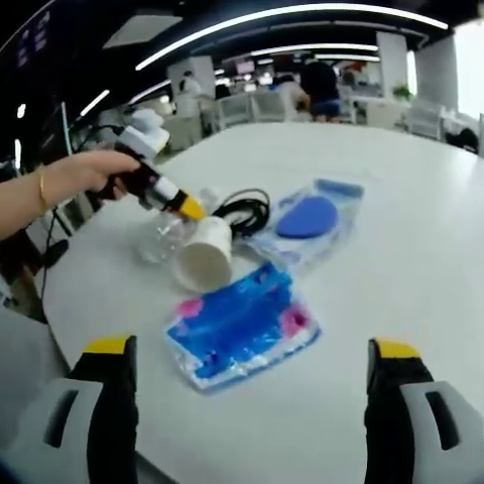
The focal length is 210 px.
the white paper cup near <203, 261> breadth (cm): 6
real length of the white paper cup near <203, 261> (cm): 9
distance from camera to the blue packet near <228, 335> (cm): 19
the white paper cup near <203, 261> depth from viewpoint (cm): 23
